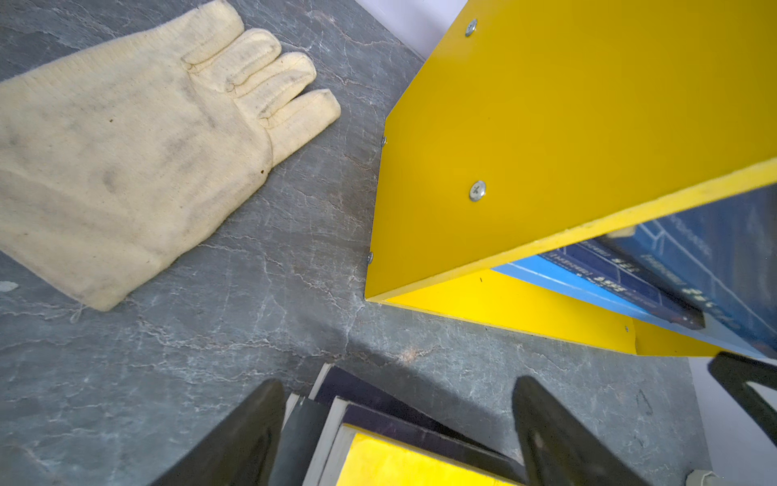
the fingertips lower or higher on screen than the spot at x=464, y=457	Higher
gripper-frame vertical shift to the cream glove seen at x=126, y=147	Up 6 cm
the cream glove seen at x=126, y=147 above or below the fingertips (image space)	Above
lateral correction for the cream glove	Left 18 cm
